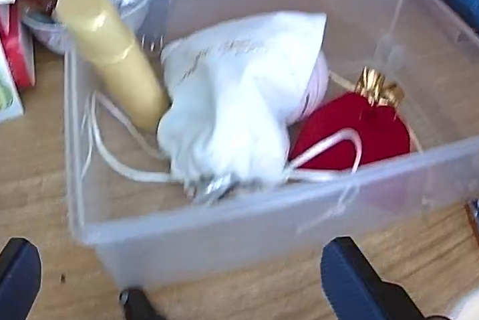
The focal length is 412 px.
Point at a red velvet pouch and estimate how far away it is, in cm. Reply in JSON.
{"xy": [362, 129], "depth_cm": 23.5}
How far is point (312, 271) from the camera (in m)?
0.20
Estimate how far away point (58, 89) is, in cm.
30.1
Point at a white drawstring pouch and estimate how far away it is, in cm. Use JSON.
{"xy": [236, 89], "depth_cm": 18.5}
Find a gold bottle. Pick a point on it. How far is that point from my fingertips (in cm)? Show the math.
Where the fingertips would meet: at (181, 242), depth: about 13.1 cm
Gold bottle: at (114, 62), depth: about 20.0 cm
Ahead = object depth - fingertip depth = 20.0 - 13.1 = 6.9 cm
Right of the fingertips: about -3.3 cm
Down from the fingertips: about -7.0 cm
Distance = sqrt(ahead^2 + right^2 + down^2) = sqrt(6.9^2 + (-3.3)^2 + (-7.0)^2) = 10.4 cm
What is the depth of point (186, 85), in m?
0.23
